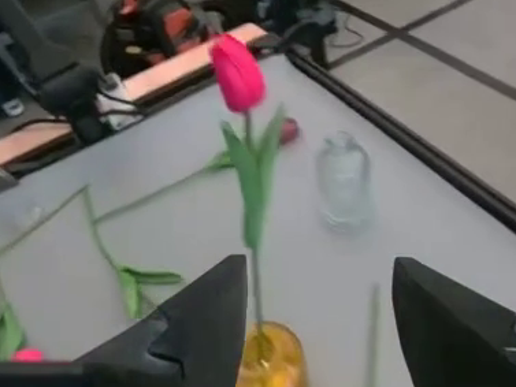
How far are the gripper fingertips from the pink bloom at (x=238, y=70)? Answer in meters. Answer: approx 0.174 m
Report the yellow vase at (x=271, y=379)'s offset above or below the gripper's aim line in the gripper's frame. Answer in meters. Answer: 0.202 m down
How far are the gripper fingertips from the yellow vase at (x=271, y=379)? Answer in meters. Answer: approx 0.270 m
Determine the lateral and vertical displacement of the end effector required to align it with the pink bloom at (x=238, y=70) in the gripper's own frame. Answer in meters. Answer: 0.035 m left and 0.034 m up
